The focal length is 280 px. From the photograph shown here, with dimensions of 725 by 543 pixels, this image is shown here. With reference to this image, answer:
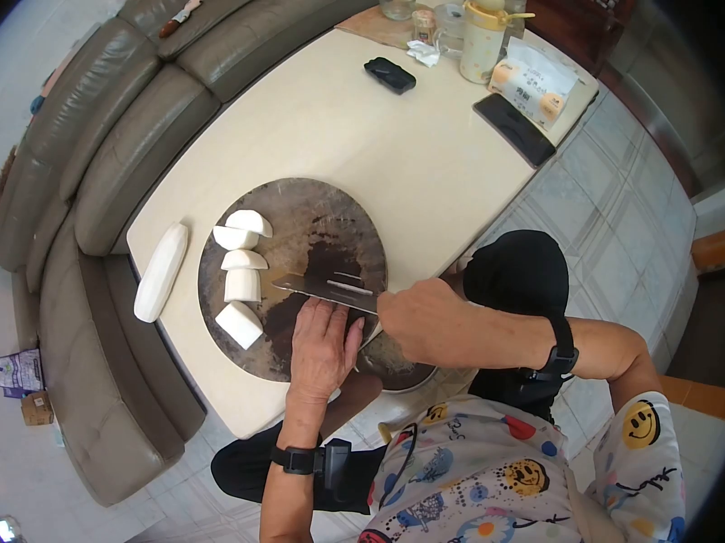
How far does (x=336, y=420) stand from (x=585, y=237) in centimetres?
102.6

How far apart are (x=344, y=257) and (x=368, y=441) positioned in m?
0.733

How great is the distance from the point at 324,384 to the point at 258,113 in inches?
21.47

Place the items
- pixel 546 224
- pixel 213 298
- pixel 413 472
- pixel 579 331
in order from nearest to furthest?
pixel 579 331 → pixel 413 472 → pixel 213 298 → pixel 546 224

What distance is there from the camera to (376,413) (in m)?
0.821

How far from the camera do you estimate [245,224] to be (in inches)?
14.45

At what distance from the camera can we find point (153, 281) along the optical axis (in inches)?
16.57

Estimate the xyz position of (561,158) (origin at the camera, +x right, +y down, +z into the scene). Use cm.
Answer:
(79.4, -45.2, 82.9)

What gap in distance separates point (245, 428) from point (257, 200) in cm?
40.0

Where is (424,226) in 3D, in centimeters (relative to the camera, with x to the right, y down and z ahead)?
(9.4, -6.9, 41.3)

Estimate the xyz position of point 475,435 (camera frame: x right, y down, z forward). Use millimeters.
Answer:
(159, 220, 310)

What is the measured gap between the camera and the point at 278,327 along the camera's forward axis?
38.8cm

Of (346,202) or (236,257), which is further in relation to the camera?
(346,202)

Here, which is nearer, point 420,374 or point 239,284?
point 239,284

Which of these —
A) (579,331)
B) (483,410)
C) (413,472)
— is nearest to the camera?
(579,331)

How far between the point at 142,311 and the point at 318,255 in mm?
386

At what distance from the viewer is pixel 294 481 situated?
262mm

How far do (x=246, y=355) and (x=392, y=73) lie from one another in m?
0.560

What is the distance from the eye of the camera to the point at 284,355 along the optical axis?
1.236ft

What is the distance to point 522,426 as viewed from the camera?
299 millimetres

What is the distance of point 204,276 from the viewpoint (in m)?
0.416

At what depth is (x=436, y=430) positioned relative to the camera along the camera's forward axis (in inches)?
13.87

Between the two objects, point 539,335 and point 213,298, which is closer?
point 539,335
